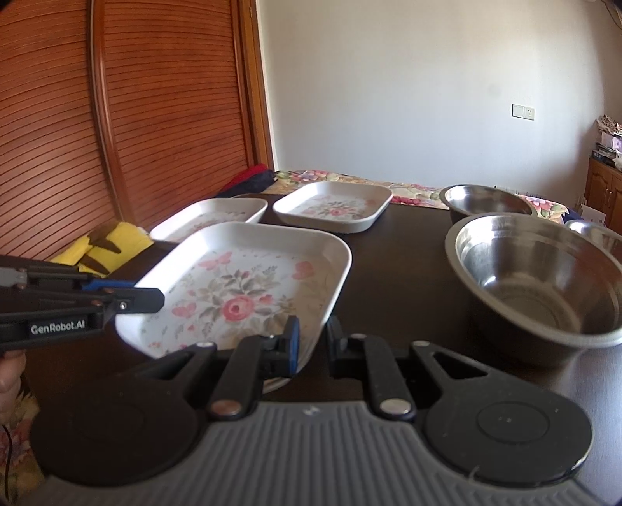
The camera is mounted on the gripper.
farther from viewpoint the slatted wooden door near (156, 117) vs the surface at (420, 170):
The surface at (420, 170).
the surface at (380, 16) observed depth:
5 feet.
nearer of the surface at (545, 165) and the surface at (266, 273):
The surface at (266, 273).
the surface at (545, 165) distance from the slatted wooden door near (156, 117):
7 feet.
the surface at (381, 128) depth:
6 feet.
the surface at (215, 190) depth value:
4 feet.
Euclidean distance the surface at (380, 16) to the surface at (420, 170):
4 feet.
